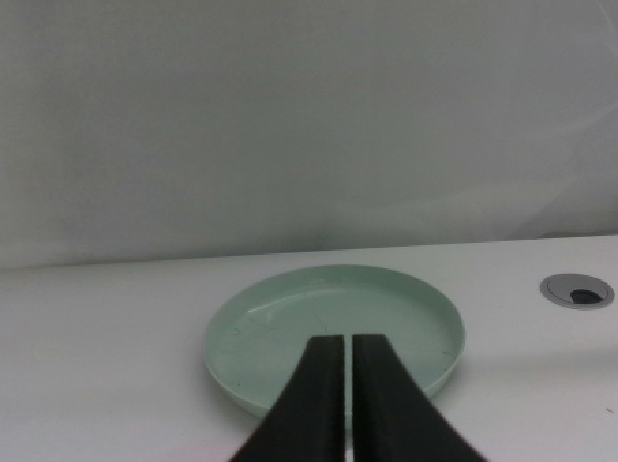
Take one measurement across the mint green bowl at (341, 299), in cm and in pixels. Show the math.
Actual span ~ 18.6 cm
Edges: (203, 352), (462, 320)
Span in pixels = sqrt((462 - 203)**2 + (352 - 320)**2) = 261 px
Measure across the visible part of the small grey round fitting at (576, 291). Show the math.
Actual span ~ 5.7 cm
Edges: (540, 291), (613, 291)
Span in pixels = 613 - 540 = 73 px
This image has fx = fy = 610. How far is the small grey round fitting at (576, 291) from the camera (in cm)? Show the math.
Depth = focal length * actual span / span in pixels = 610 * 5.7 / 73 = 47.6 cm
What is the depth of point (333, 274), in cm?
52.2
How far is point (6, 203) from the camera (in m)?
0.575
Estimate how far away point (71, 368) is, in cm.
44.3
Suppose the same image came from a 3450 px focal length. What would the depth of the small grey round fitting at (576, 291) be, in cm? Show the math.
Depth = focal length * actual span / span in pixels = 3450 * 5.7 / 73 = 269.4 cm
